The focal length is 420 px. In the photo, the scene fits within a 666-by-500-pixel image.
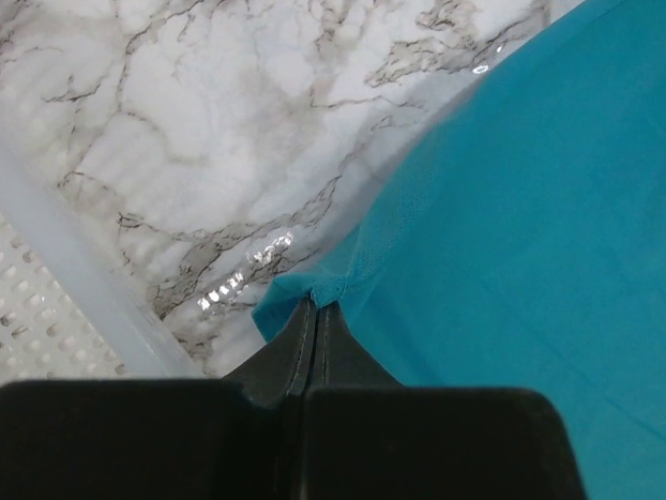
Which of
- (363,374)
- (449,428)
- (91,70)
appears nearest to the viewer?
(449,428)

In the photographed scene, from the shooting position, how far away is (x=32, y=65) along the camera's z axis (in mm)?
219

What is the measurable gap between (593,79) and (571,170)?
0.161ft

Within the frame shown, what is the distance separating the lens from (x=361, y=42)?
22.3cm

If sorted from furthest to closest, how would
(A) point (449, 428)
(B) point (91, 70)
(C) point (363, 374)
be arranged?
(B) point (91, 70)
(C) point (363, 374)
(A) point (449, 428)

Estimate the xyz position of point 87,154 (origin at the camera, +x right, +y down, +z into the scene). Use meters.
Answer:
(-0.130, -0.050, 0.223)

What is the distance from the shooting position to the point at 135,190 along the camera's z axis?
0.738 ft

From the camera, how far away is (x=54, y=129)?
22.1cm

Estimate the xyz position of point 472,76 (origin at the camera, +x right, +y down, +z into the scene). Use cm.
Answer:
(7.6, -9.4, 22.6)

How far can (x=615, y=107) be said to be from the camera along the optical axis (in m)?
0.22

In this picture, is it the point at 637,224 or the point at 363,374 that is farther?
the point at 637,224

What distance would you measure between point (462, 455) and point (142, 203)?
9.00 inches

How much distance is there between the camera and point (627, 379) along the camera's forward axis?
23.7 centimetres

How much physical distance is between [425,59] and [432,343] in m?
0.15

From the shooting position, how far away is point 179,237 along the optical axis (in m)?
0.23

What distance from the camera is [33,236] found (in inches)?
8.79

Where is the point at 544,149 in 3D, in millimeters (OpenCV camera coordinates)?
(114, -54, 224)

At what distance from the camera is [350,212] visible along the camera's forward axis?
0.753ft

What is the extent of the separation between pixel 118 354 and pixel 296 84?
177 millimetres

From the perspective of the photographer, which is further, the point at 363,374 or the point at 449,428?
the point at 363,374

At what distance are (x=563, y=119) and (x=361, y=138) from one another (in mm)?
109

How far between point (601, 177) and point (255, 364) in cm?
22.4
